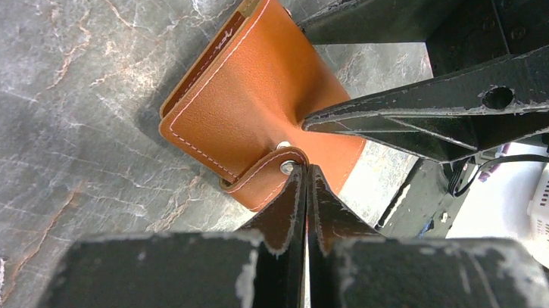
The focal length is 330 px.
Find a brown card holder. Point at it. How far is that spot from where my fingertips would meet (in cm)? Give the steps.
Where the fingertips would meet: pixel (306, 172), depth ≈ 14.9 cm
Brown card holder: pixel (260, 80), depth ≈ 13.9 cm
Ahead = object depth - fingertip depth = 13.9 - 14.9 = -1.0 cm
Right of the fingertips ≈ -2.0 cm
Down from the fingertips ≈ -4.0 cm
Total distance = √(ahead² + right² + down²) = √((-1.0)² + (-2.0)² + (-4.0)²) = 4.6 cm
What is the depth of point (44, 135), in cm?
10.6
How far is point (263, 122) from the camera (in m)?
0.144
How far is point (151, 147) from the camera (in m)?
0.131
